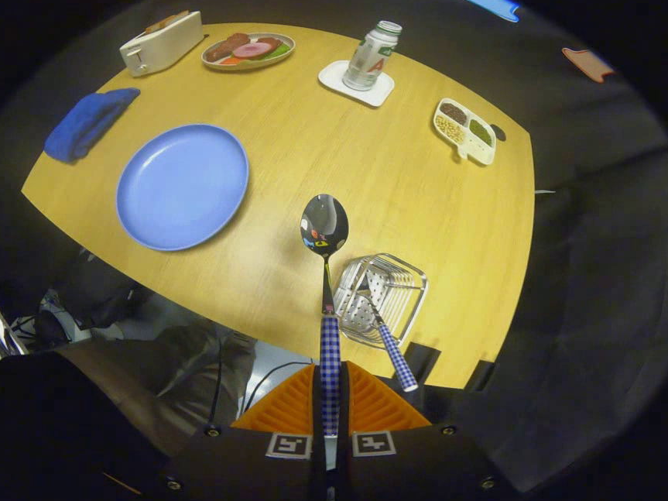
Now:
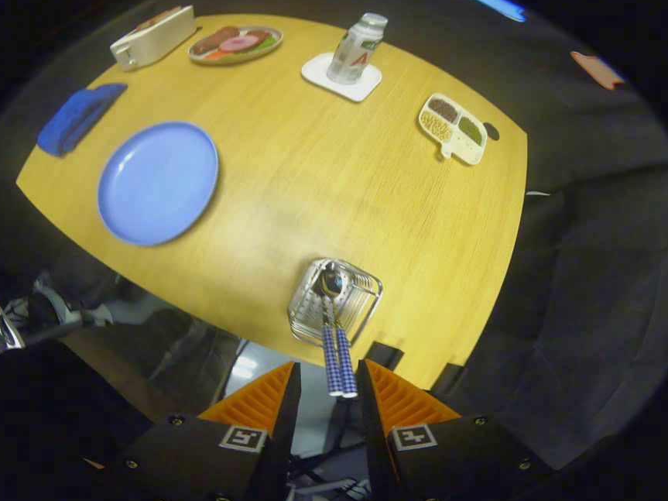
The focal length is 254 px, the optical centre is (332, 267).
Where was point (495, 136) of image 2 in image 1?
[503, 137]
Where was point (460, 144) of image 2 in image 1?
[473, 145]
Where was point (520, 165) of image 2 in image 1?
[527, 164]
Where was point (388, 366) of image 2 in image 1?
[425, 366]
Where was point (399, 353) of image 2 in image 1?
[436, 352]
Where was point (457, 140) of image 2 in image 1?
[470, 142]
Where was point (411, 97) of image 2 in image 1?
[423, 102]
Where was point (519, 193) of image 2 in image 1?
[530, 190]
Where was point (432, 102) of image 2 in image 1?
[443, 106]
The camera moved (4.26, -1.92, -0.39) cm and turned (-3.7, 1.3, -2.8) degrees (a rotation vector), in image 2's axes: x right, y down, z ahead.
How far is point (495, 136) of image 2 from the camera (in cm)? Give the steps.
Same point in image 1: (503, 137)
Lens distortion: too large to triangulate
Depth ≈ 42.2 cm
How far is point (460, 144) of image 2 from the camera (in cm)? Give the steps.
Same point in image 1: (473, 145)
Lens distortion: too large to triangulate
Depth ≈ 38.8 cm
